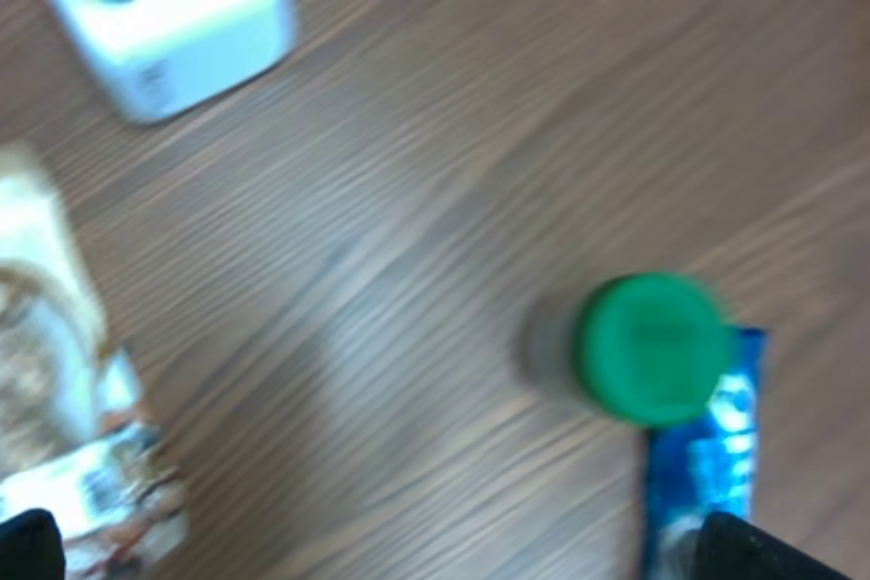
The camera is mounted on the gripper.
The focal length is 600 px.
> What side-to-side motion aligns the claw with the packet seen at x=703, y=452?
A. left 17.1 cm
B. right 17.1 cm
B.
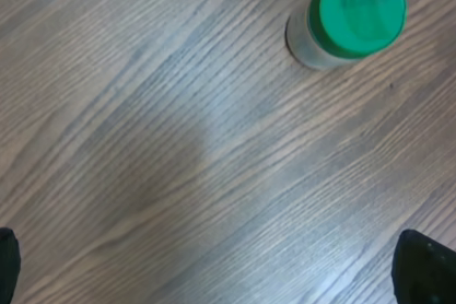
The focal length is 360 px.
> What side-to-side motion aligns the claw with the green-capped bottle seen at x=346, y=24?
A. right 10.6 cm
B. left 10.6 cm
A.
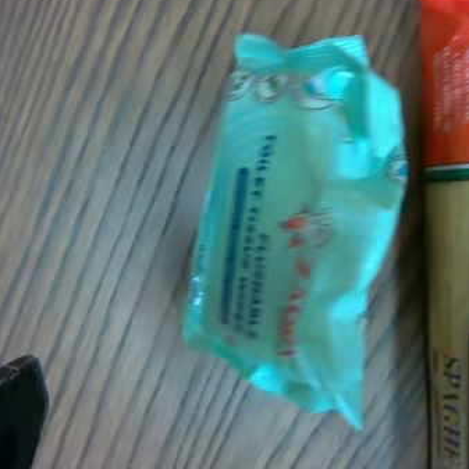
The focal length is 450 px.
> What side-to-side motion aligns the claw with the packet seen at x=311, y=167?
right 1.4 cm
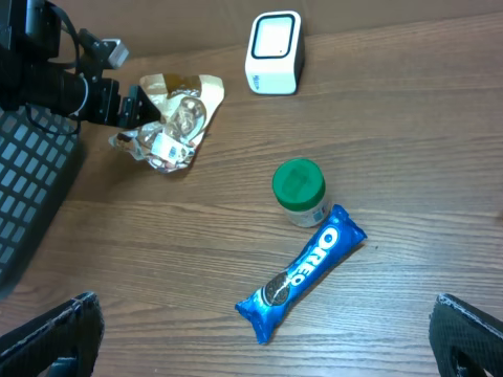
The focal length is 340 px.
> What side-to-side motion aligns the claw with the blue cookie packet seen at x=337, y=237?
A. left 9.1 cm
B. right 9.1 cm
B.
